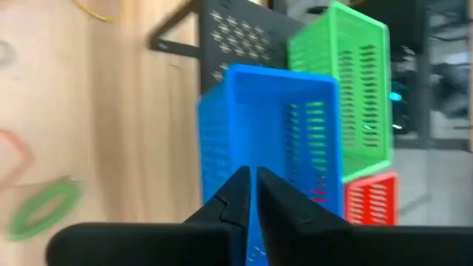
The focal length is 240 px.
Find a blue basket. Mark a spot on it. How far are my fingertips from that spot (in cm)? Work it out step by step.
Where the fingertips would meet: at (257, 175), depth ≈ 10.9 cm
Blue basket: at (273, 131), depth ≈ 23.0 cm
Ahead = object depth − fingertip depth = 23.0 − 10.9 = 12.1 cm
Right of the fingertips ≈ 2.7 cm
Down from the fingertips ≈ -2.1 cm
Distance = √(ahead² + right² + down²) = √(12.1² + 2.7² + (-2.1)²) = 12.6 cm
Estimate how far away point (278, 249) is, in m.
0.076
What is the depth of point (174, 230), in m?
0.034
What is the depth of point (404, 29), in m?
1.802
